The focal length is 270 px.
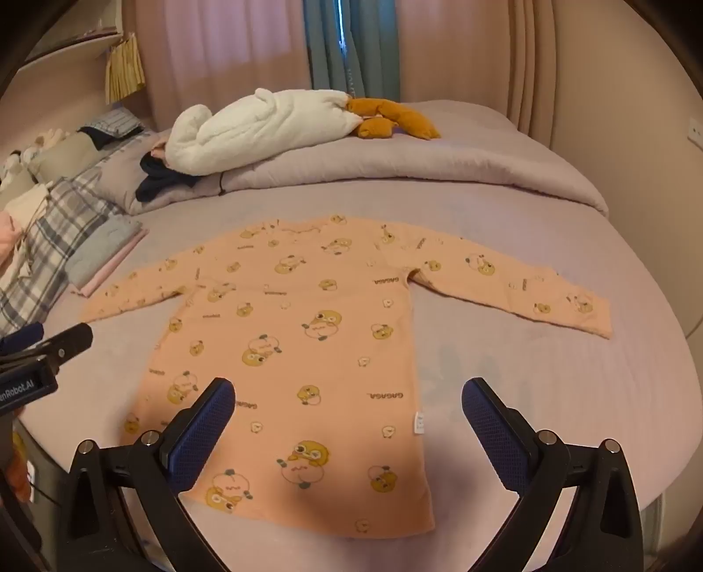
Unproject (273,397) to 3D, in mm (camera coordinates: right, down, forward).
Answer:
(-73, 89, 229)

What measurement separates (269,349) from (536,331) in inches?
11.65

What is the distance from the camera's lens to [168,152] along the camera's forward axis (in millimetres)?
508

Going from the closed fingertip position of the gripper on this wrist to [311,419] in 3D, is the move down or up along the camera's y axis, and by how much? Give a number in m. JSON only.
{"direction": "down", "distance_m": 0.065}

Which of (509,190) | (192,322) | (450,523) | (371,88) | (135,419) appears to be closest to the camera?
(450,523)

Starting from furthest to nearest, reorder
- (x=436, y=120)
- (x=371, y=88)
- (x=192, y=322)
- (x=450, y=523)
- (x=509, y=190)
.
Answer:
(x=371, y=88) → (x=436, y=120) → (x=509, y=190) → (x=192, y=322) → (x=450, y=523)

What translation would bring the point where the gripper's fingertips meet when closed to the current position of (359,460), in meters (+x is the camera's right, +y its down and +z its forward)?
(0.004, 0.090, 0.059)

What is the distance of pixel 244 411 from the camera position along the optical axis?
22.0cm

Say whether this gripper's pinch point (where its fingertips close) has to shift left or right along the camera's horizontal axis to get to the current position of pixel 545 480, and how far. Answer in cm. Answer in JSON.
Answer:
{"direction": "right", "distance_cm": 4.9}

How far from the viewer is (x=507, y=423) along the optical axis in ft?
0.237

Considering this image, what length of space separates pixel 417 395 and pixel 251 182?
0.640m

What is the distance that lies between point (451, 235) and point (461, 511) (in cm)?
38.6

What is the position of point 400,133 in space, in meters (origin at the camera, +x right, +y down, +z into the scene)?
(0.138, -0.482, 0.662)

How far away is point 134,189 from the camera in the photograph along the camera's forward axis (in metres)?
0.641

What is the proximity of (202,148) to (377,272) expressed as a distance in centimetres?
56.1

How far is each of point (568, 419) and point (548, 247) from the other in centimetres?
31.2

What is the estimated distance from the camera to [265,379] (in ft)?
0.795

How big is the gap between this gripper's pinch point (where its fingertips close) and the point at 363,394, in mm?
107

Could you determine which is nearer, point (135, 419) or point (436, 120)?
point (135, 419)

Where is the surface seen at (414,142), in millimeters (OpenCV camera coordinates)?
(149, -378, 555)

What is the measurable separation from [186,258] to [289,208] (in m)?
0.237

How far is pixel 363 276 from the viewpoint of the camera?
32.9 cm

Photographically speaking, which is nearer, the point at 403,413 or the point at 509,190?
the point at 403,413

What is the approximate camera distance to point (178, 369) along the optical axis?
25.4cm

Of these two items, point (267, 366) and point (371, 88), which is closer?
point (267, 366)

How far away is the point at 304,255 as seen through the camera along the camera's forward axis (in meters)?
0.374

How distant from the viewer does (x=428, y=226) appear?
0.436 m
